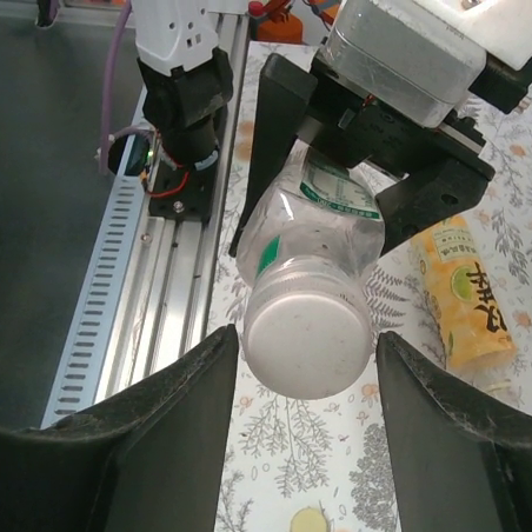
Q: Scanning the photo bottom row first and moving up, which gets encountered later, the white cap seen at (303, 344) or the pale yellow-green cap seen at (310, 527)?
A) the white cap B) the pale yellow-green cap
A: A)
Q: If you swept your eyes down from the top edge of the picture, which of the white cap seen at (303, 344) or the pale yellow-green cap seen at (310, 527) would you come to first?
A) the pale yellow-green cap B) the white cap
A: B)
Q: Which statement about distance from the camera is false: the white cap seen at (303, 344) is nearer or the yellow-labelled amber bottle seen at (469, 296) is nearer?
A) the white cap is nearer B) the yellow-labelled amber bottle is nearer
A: B)
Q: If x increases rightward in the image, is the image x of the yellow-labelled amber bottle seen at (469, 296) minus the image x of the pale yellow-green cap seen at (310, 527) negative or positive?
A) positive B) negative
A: A)
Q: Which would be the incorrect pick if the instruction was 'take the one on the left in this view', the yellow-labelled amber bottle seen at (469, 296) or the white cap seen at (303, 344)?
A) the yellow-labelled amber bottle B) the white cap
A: A)
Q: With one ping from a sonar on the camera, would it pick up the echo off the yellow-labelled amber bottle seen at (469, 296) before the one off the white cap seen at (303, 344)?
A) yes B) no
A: B)
